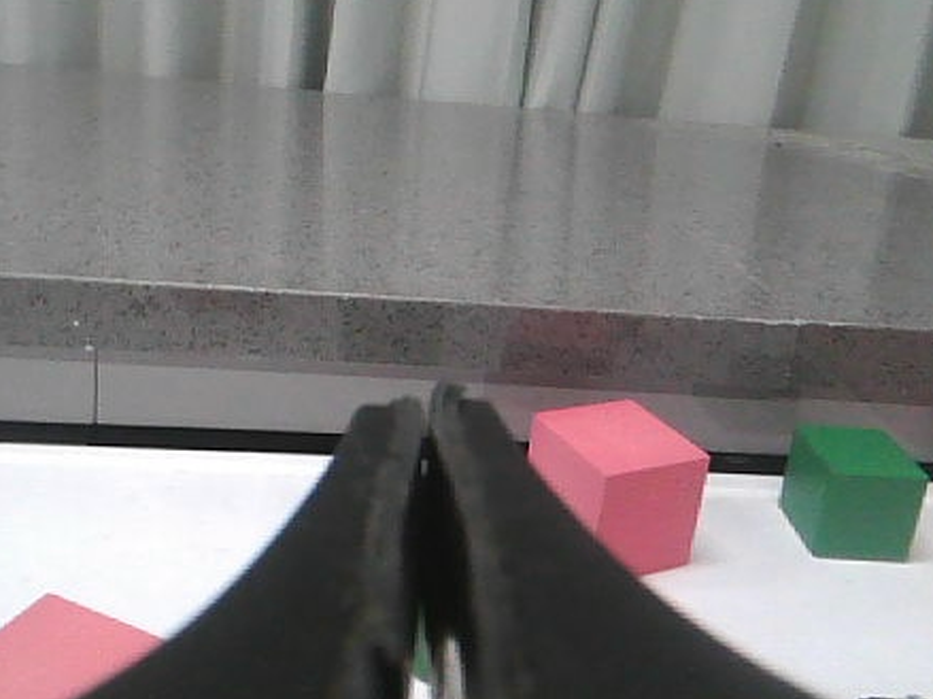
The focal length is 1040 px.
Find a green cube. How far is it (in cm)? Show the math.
Pixel: (853, 493)
Edge pixels: (847, 557), (860, 428)
Size in pixels = √((860 − 847)² + (557 − 428)²) = 130 px
Actual size ≈ 6.6 cm
Distance from the camera = focal length × actual size ÷ size in pixels = 1040 × 6.6 ÷ 130 = 52.8 cm
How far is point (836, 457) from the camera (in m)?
0.521
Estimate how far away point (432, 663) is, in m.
0.103
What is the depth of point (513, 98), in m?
1.165
